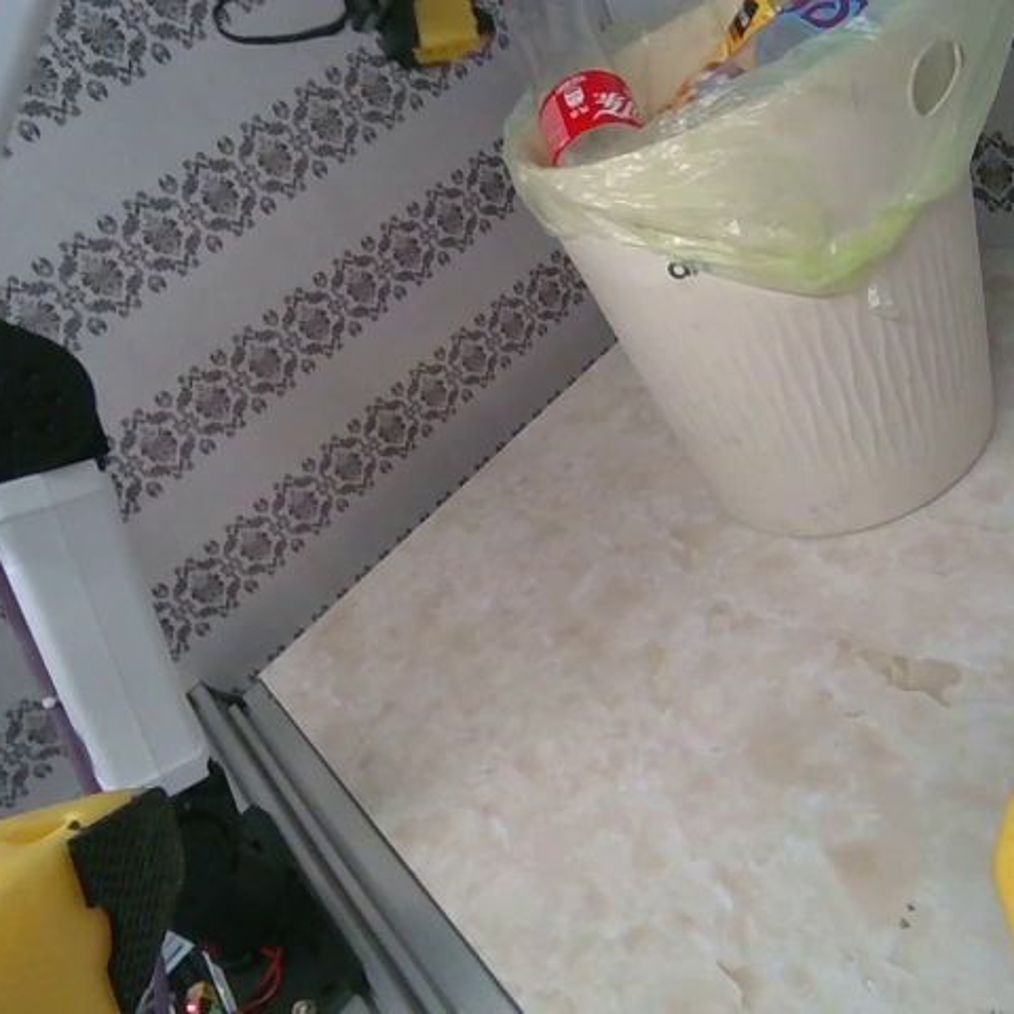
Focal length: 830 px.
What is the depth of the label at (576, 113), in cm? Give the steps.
Real size ≈ 5.9 cm
Edge pixels: (542, 129), (631, 89)
Size in pixels = √((631 - 542)² + (129 - 89)²) = 98 px
Depth = focal length · real size / size in pixels = 830 · 5.9 / 98 = 50.0 cm
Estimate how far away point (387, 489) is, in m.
0.878
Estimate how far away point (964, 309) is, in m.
0.495
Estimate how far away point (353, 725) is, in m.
0.659
